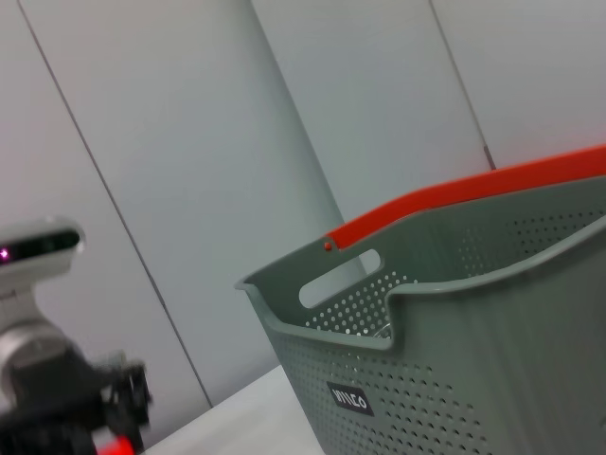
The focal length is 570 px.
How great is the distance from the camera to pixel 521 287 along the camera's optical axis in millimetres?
265

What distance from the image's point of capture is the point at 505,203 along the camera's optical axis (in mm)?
567

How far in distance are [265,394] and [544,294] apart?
58.8cm

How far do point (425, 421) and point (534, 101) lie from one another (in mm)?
309

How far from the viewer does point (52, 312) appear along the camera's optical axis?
30.96 inches

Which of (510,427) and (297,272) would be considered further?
(297,272)

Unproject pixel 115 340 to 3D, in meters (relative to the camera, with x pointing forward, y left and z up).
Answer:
(0.823, 0.275, -0.159)

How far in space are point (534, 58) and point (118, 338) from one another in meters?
0.645

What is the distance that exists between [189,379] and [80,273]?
8.84 inches

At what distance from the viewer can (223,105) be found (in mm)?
920

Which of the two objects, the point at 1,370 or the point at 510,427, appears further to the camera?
the point at 1,370

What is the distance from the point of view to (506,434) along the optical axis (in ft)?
0.980

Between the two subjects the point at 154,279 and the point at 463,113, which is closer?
the point at 463,113

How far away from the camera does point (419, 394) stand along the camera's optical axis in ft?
1.122

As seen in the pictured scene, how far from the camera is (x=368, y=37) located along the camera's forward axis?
687 mm

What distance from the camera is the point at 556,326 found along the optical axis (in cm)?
27.3

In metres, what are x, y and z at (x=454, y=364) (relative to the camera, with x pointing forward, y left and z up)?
(0.304, -0.076, -0.071)
